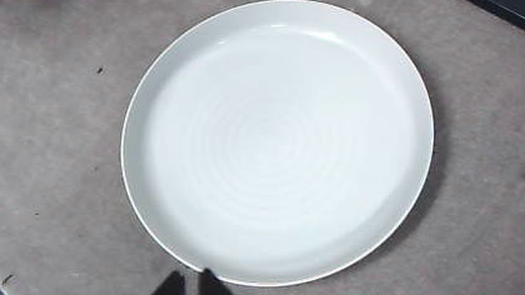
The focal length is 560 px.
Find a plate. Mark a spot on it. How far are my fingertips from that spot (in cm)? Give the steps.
Where the fingertips would meet: at (193, 288), depth: about 12.3 cm
Plate: at (276, 143), depth: about 34.9 cm
Forward = object depth - fingertip depth = 34.9 - 12.3 = 22.6 cm
Right of the fingertips: about 5.4 cm
Down from the fingertips: about -3.6 cm
Distance = sqrt(forward^2 + right^2 + down^2) = sqrt(22.6^2 + 5.4^2 + (-3.6)^2) = 23.5 cm
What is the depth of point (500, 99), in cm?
32.4
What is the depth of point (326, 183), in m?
0.33
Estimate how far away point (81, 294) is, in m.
0.35
